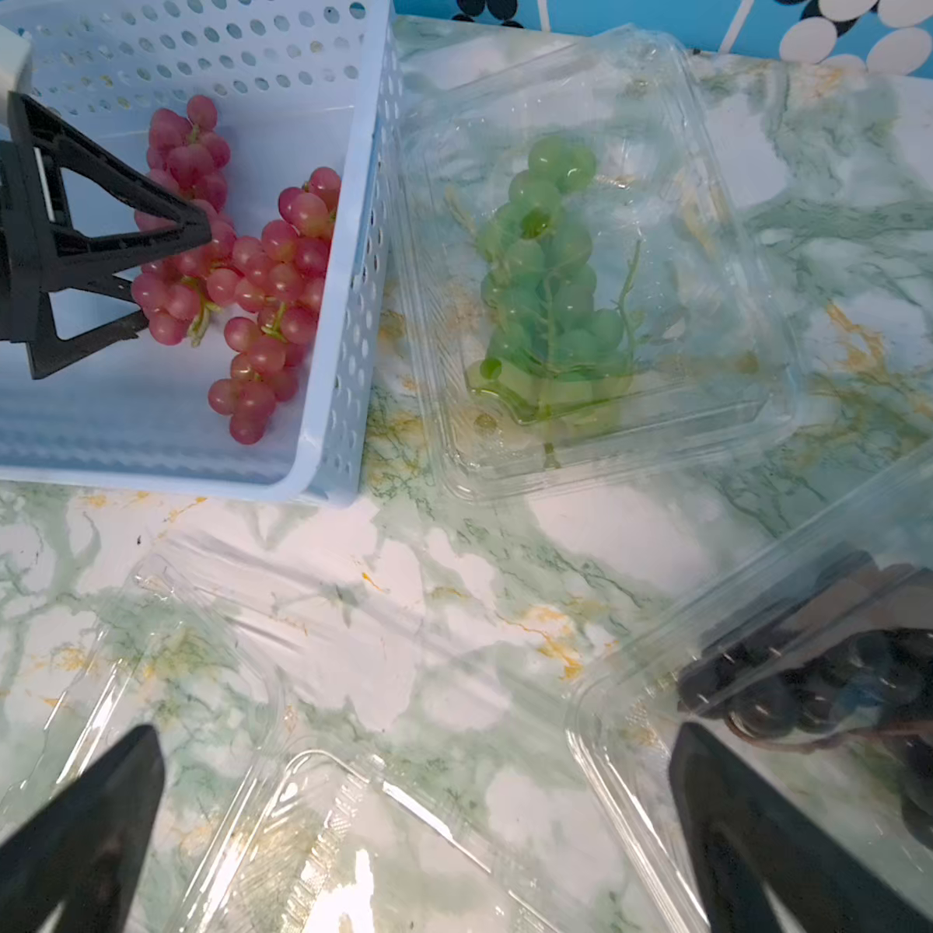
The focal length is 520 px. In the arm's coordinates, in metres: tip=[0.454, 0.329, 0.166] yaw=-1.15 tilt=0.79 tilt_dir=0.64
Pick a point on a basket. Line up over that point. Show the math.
Basket: at (292, 63)
Spot straight below the gripper: (473, 681)
Error right in the image ≈ -0.092 m
Error up in the image ≈ 0.311 m
Image right, in the arm's axes = (cos(yaw), sin(yaw)) = (cos(-1.15), sin(-1.15)) = (0.408, -0.913)
Image up, in the arm's axes = (-sin(yaw), cos(yaw)) = (0.913, 0.408)
Move = error right × image right + error up × image up = -0.092 × (0.408, -0.913) + 0.311 × (0.913, 0.408) = (0.246, 0.211) m
Goal = tip + move = (0.454, 0.329) + (0.246, 0.211) = (0.700, 0.540) m
Length of the move = √(0.246² + 0.211²) = 0.324 m
Already lined up (within 0.02 m)? 0.324 ≥ 0.02, so no
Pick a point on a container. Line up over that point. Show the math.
Container: at (603, 344)
Spot straight below the gripper: (473, 681)
Error right in the image ≈ 0.064 m
Error up in the image ≈ 0.133 m
Image right, in the arm's axes = (cos(yaw), sin(yaw)) = (cos(-1.15), sin(-1.15)) = (0.408, -0.913)
Image up, in the arm's axes = (-sin(yaw), cos(yaw)) = (0.913, 0.408)
Move = error right × image right + error up × image up = 0.064 × (0.408, -0.913) + 0.133 × (0.913, 0.408) = (0.148, -0.004) m
Goal = tip + move = (0.454, 0.329) + (0.148, -0.004) = (0.602, 0.325) m
Length of the move = √(0.148² + (-0.004)²) = 0.148 m
Already lined up (within 0.02 m)? 0.148 ≥ 0.02, so no
